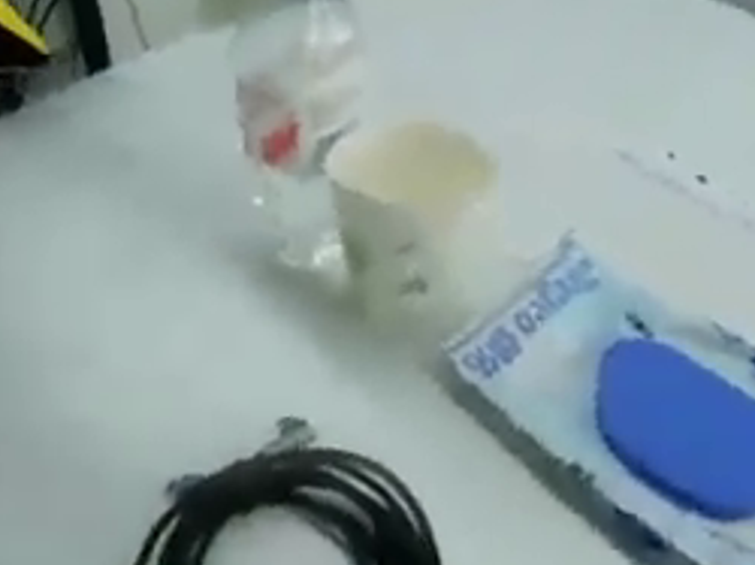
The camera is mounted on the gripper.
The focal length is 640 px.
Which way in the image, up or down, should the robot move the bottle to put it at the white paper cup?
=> Down.
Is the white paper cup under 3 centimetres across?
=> No.
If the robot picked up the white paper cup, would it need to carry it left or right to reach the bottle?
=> Left.
